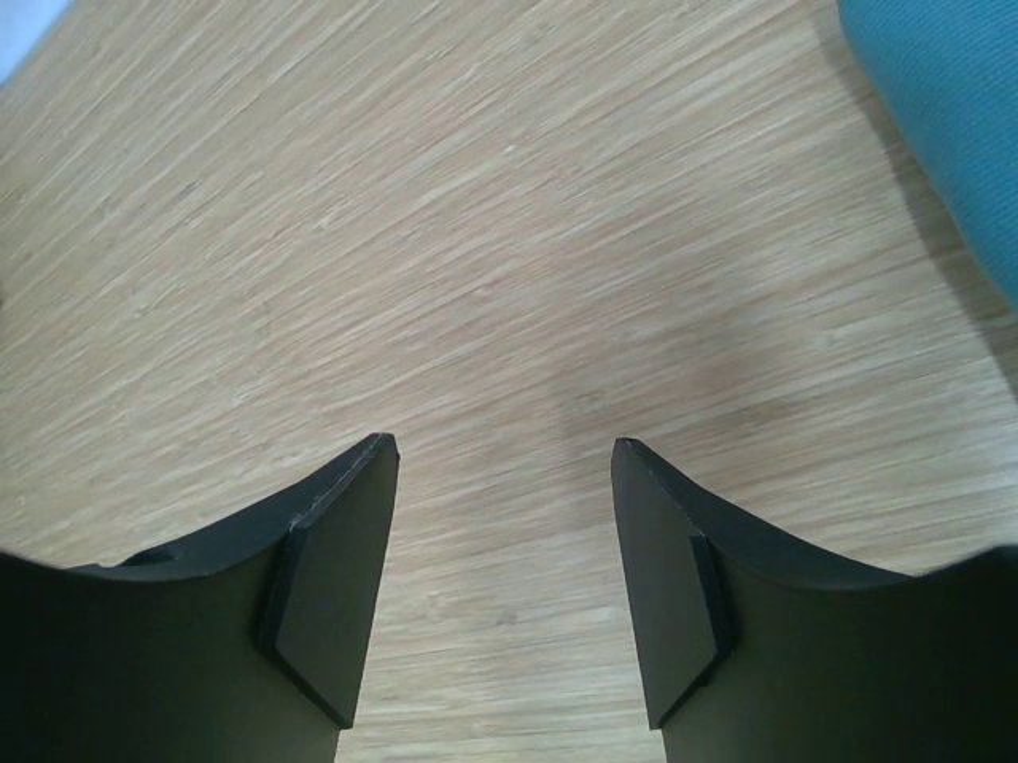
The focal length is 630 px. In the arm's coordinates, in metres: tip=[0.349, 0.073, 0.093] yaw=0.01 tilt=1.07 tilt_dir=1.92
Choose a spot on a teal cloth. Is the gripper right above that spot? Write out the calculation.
Teal cloth: pixel (939, 59)
Where the gripper would land: (622, 452)
Gap right in the picture ≈ 0.095 m
Gap up in the picture ≈ 0.095 m
Picture right, in the arm's axes = (cos(yaw), sin(yaw)) = (cos(0.01), sin(0.01)) = (1.000, 0.010)
Picture up, in the arm's axes = (-sin(yaw), cos(yaw)) = (-0.010, 1.000)
Move = gap right × picture right + gap up × picture up = 0.095 × (1.000, 0.010) + 0.095 × (-0.010, 1.000) = (0.094, 0.096) m
Target = tip + move = (0.349, 0.073) + (0.094, 0.096) = (0.443, 0.169) m
Length of the move = √(0.094² + 0.096²) = 0.134 m
Lined up (within 0.02 m)? 0.134 ≥ 0.02, so no
